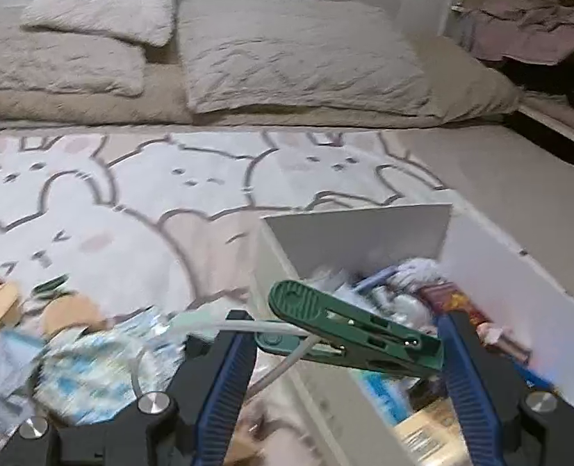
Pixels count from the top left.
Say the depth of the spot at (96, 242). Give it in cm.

51.8 centimeters

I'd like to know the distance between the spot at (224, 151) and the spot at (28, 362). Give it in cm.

57.6 centimeters

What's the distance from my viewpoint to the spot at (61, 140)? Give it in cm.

72.8 centimeters

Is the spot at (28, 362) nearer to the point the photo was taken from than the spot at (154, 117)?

yep

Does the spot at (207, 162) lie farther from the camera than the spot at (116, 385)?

yep

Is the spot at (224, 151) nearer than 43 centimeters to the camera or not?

nope

